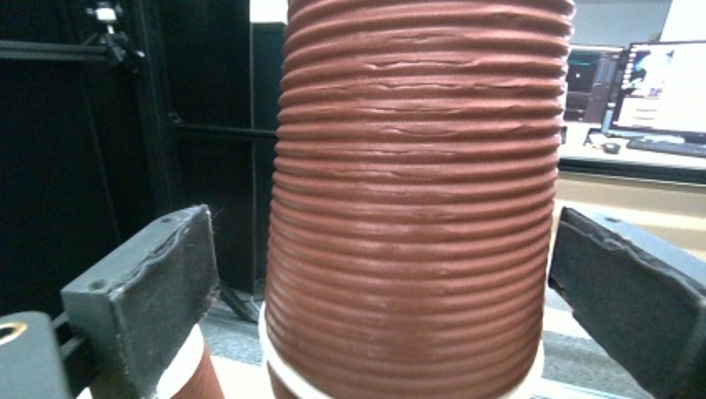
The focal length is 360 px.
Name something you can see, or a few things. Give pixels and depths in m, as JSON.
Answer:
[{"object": "top brown cup", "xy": [417, 192], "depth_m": 0.072}]

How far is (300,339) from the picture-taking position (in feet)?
0.283

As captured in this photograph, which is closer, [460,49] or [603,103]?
[460,49]

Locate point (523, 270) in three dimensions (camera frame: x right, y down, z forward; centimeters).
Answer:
(3.5, 1.4, 7.3)

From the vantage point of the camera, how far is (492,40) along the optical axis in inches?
2.69

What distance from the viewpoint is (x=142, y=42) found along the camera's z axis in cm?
108.0

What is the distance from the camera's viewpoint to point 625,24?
1621mm

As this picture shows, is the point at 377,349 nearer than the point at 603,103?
Yes

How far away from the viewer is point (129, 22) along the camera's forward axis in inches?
41.87

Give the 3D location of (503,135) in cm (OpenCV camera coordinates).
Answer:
(3.0, -1.3, 7.2)

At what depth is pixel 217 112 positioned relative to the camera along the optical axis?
1248 mm

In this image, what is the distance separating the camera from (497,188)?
7.3 centimetres

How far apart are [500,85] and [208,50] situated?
1295 mm

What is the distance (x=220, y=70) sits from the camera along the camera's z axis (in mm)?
1196

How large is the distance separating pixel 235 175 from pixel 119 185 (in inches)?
14.64

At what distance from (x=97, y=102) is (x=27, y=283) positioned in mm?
550

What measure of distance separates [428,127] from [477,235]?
24 millimetres
